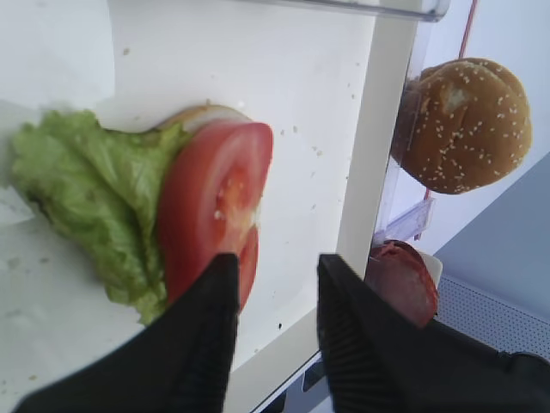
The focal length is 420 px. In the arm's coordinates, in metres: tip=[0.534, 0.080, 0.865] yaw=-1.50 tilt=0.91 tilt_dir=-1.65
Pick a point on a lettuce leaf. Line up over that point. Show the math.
Lettuce leaf: at (94, 178)
Spot straight below the gripper: (182, 234)
Gap right in the picture ≈ -0.014 m
Gap up in the picture ≈ 0.019 m
Picture right, in the arm's axes = (cos(yaw), sin(yaw)) = (cos(-1.50), sin(-1.50)) = (0.071, -0.997)
Picture up, in the arm's axes = (-sin(yaw), cos(yaw)) = (0.997, 0.071)
Move = gap right × picture right + gap up × picture up = -0.014 × (0.071, -0.997) + 0.019 × (0.997, 0.071) = (0.018, 0.015) m
Goal = tip + move = (0.534, 0.080) + (0.018, 0.015) = (0.552, 0.095) m
Distance to move = √(0.018² + 0.015²) = 0.023 m
Lined up to begin with (within 0.02 m)? 0.023 ≥ 0.02, so no
